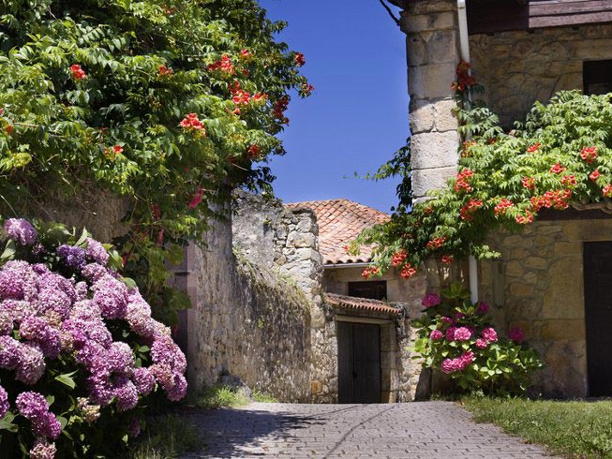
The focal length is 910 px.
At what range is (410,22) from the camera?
464 inches

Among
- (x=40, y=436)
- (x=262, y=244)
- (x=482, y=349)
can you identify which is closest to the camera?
(x=40, y=436)

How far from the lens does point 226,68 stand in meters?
7.64

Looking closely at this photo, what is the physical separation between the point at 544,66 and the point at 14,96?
8818 millimetres

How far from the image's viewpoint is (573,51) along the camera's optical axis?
1270 centimetres

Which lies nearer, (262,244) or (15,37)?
(15,37)

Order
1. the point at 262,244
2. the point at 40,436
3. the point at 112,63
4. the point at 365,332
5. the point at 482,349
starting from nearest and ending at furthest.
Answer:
the point at 40,436 → the point at 112,63 → the point at 482,349 → the point at 262,244 → the point at 365,332

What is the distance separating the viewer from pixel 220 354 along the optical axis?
11367 millimetres

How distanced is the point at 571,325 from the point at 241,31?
6293mm

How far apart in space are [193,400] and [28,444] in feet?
15.7

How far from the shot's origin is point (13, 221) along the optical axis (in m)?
5.77

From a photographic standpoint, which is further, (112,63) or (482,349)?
(482,349)

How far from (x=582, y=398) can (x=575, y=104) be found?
12.8 feet

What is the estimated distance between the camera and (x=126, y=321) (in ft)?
20.5

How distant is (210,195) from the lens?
845 centimetres

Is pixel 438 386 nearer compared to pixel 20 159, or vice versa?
pixel 20 159

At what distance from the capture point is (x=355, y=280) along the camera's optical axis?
20.8 m

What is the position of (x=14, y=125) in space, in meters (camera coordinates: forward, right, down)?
(5.83, -1.86, -0.66)

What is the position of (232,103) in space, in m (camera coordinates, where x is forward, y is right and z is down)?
(7.50, -0.60, -1.04)

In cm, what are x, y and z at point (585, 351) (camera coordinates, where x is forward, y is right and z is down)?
(1250, 383, 168)

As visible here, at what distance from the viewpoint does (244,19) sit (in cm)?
944

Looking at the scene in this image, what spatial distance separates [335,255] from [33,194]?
548 inches

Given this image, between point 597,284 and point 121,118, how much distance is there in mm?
8127
